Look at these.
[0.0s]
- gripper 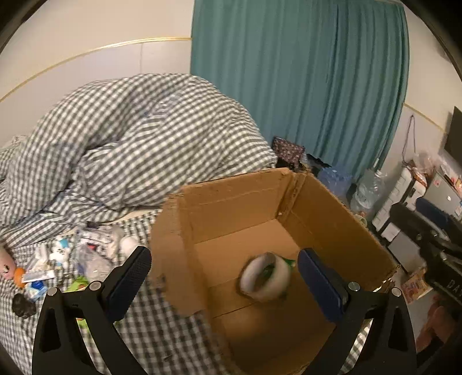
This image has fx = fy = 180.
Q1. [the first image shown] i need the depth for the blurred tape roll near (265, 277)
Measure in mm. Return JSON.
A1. {"result_mm": 271}

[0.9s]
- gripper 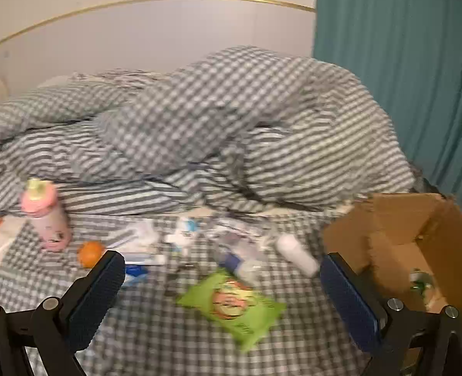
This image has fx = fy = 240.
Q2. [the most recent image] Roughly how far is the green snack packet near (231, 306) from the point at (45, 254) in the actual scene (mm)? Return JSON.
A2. {"result_mm": 415}

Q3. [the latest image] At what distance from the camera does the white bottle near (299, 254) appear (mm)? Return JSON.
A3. {"result_mm": 416}

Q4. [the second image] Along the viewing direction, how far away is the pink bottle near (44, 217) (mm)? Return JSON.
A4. {"result_mm": 350}

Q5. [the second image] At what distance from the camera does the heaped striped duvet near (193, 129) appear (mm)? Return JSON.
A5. {"result_mm": 430}

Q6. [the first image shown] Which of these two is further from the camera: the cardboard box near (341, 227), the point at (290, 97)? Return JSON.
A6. {"result": "point at (290, 97)"}

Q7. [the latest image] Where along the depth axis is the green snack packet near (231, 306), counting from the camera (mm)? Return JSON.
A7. {"result_mm": 323}

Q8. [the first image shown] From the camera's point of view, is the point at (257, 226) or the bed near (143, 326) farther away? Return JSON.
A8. {"result": "point at (257, 226)"}

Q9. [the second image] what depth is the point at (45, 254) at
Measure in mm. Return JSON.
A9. {"result_mm": 391}

